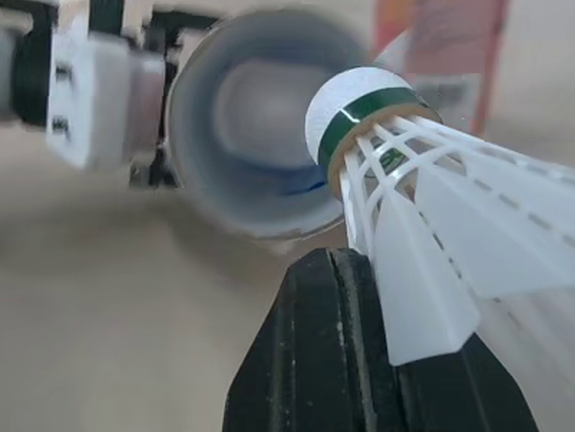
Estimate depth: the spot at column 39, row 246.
26.6 cm
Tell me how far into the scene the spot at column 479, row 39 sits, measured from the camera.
26.9 cm
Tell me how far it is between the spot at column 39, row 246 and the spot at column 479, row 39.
23.3 cm
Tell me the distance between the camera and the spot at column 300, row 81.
22.1 cm
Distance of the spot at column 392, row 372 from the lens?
6.2 cm
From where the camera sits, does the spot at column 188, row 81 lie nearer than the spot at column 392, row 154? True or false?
false
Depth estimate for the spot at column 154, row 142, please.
26.8 cm
